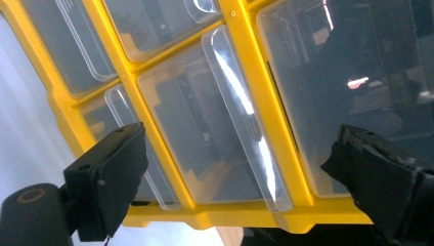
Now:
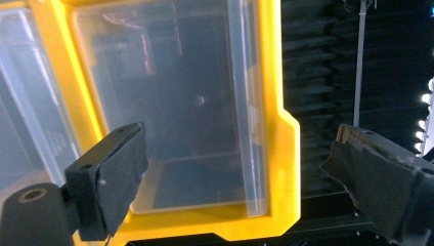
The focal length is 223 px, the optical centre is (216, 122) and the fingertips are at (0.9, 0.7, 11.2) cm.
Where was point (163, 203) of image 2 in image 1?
[340, 188]
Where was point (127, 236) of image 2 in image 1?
[313, 218]
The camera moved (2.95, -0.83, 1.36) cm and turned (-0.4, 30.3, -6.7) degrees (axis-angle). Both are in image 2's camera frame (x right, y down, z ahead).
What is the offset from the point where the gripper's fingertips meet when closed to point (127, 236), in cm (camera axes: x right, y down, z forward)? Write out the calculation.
Match in image 1: (313, 218)
Lens distortion: small
Corrected for the turn = (313, 218) rotated by (0.4, -30.3, 6.7) degrees = (179, 213)
Shift in x = 179 - 127 = 52 px
Pixels from centre = 179 - 216 = -37 px
Depth = (focal length · move right - pixels from centre · move ahead) / shift = (223 · 2.95 - (-37) · 1.36) / 52 = (657.85 - (-50.32)) / 52 = 708.17 / 52 = 13.6 cm
Right of the camera = (x - centre x) · depth / focal length = (127 - 216) · 13.6 / 223 = -5.4 cm
Down from the camera = (y - centre y) · depth / focal length = (236 - 122) · 13.6 / 223 = 7.0 cm
Offset = (right, down, depth) - fingertips = (-5.4, 7.0, 13.6) - (0.9, 0.7, 11.2) = (-6.3, 6.3, 2.4) cm
If I closed now, would that point be between the fingertips? no
